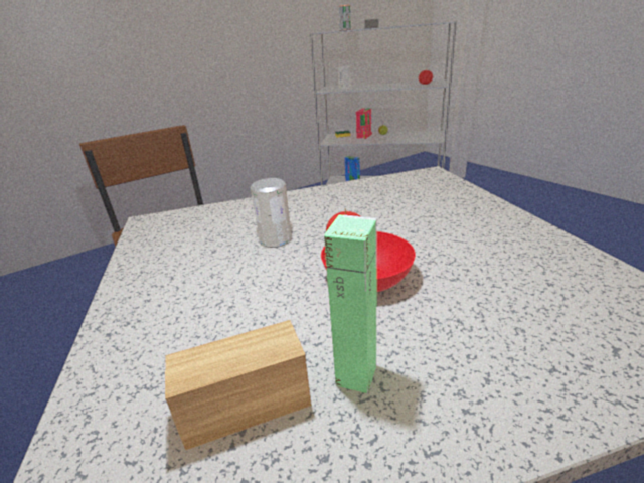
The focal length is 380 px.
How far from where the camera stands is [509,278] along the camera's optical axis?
23.47 inches

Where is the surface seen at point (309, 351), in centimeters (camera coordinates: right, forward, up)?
(-1.6, 48.8, -14.3)

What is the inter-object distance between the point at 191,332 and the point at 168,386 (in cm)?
18.6

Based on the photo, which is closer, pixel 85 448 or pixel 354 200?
pixel 85 448

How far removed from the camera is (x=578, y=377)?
42.3 centimetres

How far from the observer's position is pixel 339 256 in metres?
0.347

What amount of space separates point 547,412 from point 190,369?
36.7 centimetres

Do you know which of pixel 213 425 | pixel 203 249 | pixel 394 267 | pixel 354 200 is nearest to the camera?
pixel 213 425

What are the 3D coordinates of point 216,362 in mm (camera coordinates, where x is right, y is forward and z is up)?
(-105, 378, -122)

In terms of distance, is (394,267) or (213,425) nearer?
(213,425)

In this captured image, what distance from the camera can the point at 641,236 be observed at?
218.4 centimetres

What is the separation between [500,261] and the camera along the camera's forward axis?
2.101 feet

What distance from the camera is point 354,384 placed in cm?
42.4

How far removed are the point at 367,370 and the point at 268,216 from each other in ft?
1.246

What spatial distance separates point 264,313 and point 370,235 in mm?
276

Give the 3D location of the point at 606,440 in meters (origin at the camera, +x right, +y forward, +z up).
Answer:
(0.271, 0.359, -0.190)

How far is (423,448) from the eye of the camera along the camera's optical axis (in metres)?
0.365

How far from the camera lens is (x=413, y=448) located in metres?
0.366

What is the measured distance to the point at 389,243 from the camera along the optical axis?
2.114 ft

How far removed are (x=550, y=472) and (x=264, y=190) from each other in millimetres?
549

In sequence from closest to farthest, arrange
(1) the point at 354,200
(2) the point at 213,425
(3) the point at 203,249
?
(2) the point at 213,425, (3) the point at 203,249, (1) the point at 354,200

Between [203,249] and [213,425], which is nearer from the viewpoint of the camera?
[213,425]

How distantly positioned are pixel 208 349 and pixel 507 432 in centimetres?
31.3
